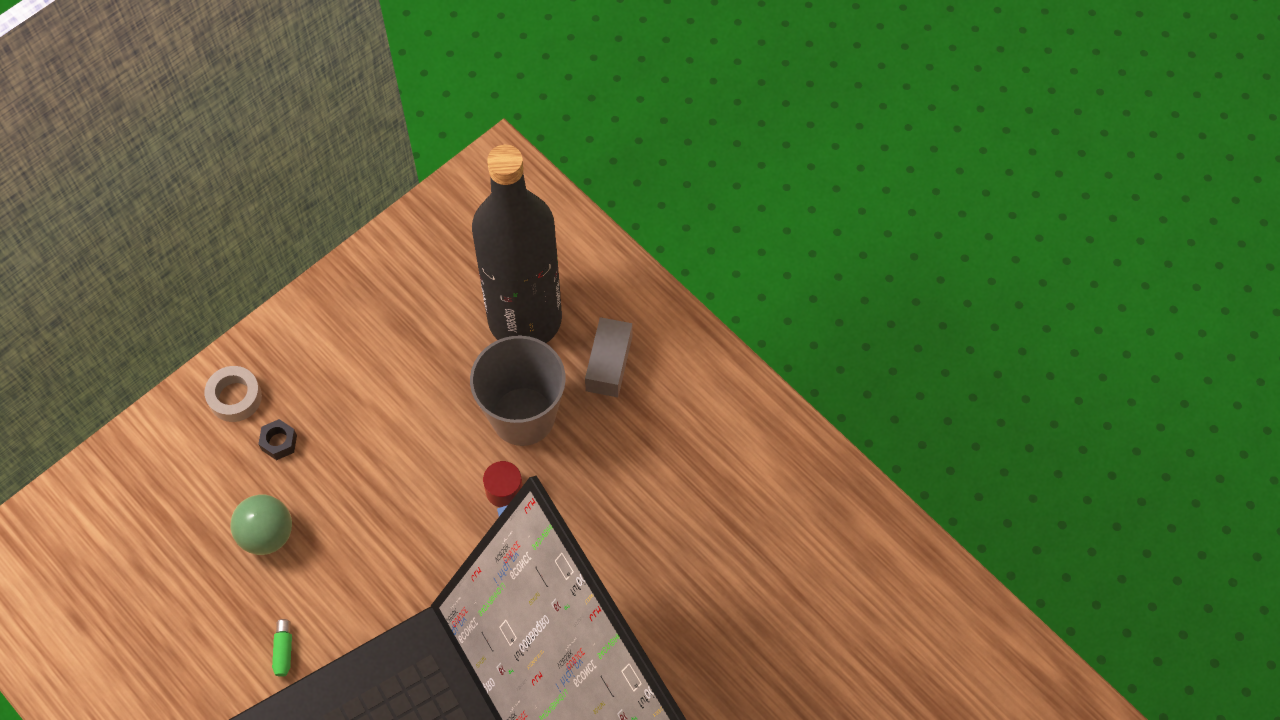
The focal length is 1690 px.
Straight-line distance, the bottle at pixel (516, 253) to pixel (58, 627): 56 centimetres.
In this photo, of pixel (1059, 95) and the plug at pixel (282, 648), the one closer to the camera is the plug at pixel (282, 648).
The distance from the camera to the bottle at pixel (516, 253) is 153 centimetres.
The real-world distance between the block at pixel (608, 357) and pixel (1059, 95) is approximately 127 centimetres.
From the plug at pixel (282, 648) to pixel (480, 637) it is 19 centimetres.
